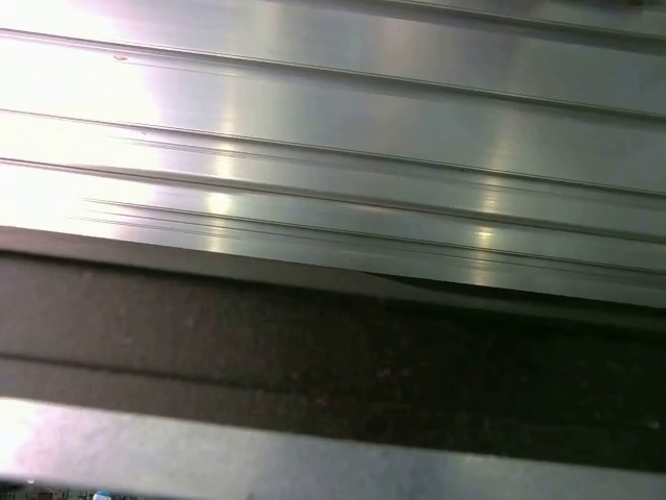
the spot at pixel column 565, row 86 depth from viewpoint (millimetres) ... 202
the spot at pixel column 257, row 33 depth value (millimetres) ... 200
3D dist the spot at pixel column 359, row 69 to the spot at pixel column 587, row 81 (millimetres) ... 113
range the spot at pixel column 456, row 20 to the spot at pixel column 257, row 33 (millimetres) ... 97
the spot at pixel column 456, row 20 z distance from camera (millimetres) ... 199
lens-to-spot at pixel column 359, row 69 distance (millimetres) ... 202
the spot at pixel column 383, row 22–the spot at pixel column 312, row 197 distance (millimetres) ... 92
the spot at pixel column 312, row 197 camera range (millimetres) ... 219
